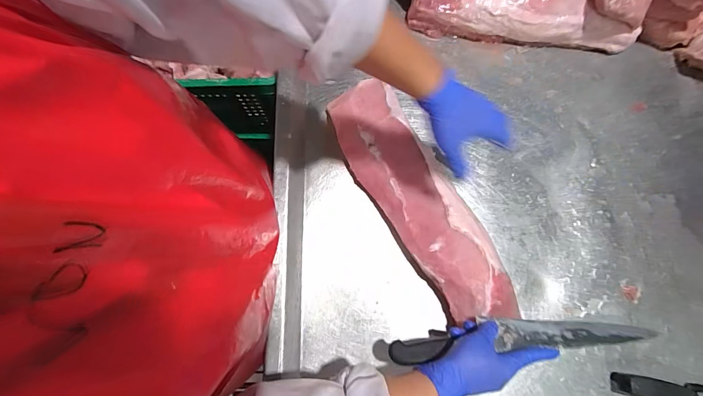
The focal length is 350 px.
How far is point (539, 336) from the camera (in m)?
0.47
